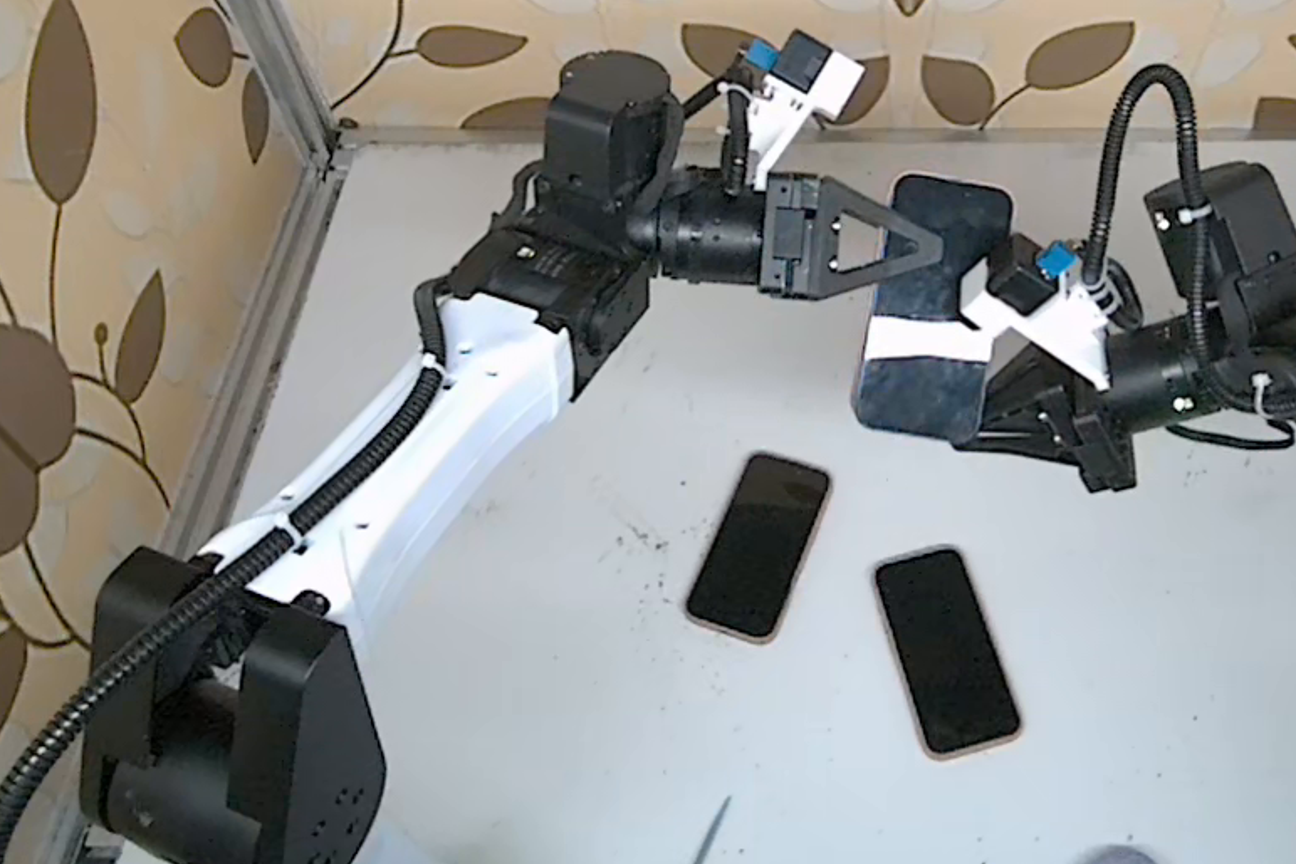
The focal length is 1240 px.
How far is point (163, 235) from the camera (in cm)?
100.9
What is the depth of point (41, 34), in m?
0.853
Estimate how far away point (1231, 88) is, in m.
1.215
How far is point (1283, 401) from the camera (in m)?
0.583
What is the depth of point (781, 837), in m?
0.820
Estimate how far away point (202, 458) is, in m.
1.060
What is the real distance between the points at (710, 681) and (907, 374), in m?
0.335
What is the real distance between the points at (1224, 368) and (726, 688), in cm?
46.1
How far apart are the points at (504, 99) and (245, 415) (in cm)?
38.4
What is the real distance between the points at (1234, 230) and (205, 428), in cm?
89.2
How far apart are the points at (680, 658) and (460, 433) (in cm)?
44.0
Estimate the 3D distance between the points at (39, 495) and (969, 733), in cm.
66.6
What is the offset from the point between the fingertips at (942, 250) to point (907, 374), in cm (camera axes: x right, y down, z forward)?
-1.9, 6.9, 0.3
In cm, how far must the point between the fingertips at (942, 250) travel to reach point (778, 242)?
10.1
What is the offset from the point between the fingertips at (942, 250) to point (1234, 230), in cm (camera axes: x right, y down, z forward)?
14.0, -0.9, -6.8
